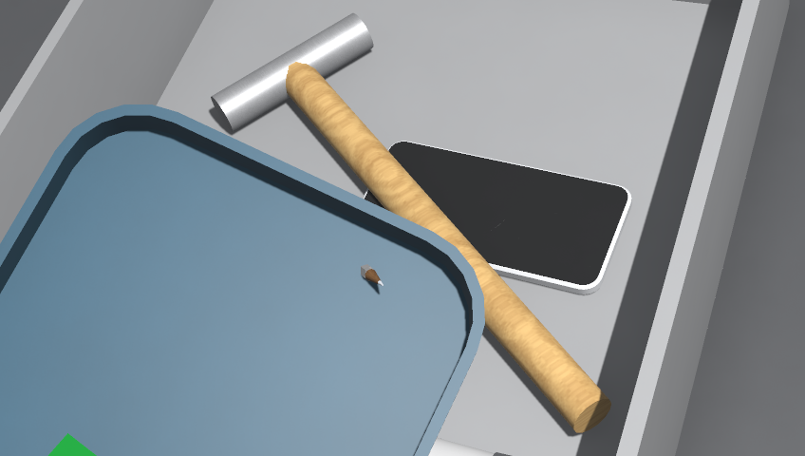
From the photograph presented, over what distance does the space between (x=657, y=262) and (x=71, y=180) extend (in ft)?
1.08

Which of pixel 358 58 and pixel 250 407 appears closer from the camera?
pixel 250 407

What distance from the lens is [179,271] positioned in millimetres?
714

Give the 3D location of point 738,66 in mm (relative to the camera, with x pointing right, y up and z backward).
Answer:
(174, 84, -726)

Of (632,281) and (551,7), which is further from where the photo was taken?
(551,7)

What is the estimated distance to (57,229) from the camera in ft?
2.36

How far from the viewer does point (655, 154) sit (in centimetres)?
84.9

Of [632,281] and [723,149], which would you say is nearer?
[723,149]

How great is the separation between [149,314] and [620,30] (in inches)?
14.97

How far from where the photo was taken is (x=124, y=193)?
72.5 centimetres

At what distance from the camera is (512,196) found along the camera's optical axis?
0.84 meters

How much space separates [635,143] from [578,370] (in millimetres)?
176

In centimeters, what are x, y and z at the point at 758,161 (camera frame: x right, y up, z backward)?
(21.2, 3.9, -83.6)

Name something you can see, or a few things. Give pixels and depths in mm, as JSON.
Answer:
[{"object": "phone", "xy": [523, 215], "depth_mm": 830}]

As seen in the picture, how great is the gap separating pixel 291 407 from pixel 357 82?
29.7 centimetres

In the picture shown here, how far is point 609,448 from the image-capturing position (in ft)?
2.43

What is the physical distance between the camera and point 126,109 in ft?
2.35

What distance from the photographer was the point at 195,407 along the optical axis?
2.280 feet
